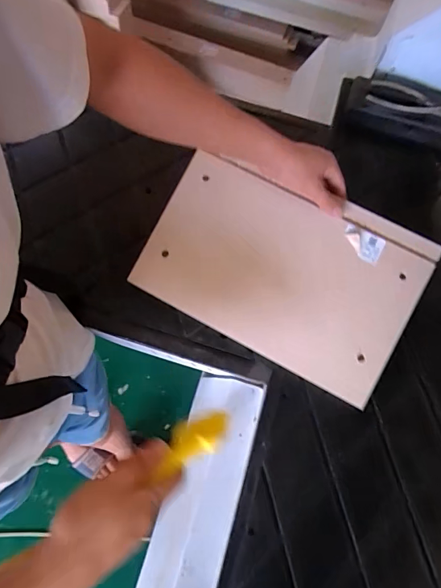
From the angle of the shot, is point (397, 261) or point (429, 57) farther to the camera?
point (429, 57)

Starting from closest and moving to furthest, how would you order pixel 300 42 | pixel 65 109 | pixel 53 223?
pixel 65 109
pixel 53 223
pixel 300 42

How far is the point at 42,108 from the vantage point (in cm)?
33.7

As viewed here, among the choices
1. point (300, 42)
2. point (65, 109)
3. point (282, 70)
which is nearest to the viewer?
point (65, 109)

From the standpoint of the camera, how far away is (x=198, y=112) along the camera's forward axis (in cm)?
44.8

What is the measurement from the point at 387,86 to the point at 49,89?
62.0cm

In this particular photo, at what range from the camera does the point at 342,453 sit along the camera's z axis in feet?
1.911

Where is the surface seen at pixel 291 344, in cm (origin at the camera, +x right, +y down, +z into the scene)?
(10.5, 7.3, 60.0)

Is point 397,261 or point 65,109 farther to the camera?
point 397,261

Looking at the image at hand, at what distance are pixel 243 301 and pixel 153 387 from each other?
0.882m

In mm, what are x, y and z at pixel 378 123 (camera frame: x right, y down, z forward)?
(290, -313, 730)

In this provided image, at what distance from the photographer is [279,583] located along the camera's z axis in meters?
0.542

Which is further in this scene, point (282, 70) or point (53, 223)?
point (282, 70)

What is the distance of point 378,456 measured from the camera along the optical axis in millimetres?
574

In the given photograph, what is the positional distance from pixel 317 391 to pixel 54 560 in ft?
1.296

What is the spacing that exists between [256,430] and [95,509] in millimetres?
315

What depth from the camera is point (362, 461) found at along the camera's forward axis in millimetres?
576

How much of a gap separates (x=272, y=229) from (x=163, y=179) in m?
0.213

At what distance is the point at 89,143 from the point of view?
68.4cm

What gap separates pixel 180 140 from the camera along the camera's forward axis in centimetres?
49.9

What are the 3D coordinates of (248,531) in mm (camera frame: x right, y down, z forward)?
(36, 312, 542)

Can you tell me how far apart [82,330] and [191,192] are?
275 mm

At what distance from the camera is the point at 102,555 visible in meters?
0.325
